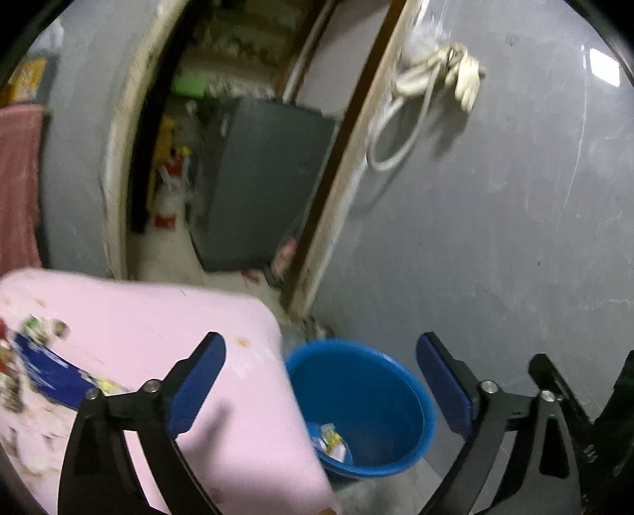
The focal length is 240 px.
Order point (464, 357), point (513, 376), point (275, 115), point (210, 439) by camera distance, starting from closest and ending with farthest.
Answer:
point (210, 439), point (513, 376), point (464, 357), point (275, 115)

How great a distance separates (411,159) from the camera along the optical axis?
70.4 cm

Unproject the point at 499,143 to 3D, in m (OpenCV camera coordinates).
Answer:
(0.489, -0.334, 0.455)

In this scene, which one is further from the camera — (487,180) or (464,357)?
(464,357)

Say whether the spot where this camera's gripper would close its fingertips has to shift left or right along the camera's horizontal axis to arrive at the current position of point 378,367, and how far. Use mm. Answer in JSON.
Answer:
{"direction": "right", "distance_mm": 116}

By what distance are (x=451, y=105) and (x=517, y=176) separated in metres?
0.32

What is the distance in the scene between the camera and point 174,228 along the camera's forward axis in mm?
1352

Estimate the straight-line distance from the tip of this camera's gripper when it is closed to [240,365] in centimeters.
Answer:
12.6

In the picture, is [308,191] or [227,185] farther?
[308,191]

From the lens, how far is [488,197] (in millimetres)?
508

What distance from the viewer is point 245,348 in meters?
0.23

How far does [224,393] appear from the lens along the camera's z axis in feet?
0.59

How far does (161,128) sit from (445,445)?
194.8 cm

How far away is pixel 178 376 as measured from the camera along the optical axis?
0.232ft

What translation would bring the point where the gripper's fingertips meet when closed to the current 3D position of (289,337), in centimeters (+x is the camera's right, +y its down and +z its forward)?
(-11.7, 25.2, 83.0)

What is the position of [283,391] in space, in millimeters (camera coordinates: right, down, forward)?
(-33, 120, 210)

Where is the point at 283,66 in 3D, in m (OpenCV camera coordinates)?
(-0.267, -1.522, 1.368)

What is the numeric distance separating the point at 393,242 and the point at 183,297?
2.198 ft

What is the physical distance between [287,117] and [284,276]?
0.74m

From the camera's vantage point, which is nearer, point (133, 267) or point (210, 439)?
point (210, 439)

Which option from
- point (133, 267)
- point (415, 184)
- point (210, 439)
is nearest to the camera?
point (210, 439)

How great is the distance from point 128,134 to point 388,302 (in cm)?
91.8

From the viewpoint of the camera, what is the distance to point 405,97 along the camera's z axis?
545 millimetres

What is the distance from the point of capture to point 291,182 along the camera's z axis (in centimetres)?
107.5

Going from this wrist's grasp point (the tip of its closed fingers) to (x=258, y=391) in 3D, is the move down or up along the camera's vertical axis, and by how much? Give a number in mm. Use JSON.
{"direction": "down", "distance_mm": 79}

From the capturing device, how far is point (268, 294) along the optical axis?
1.16 metres

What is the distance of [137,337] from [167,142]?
1401 mm
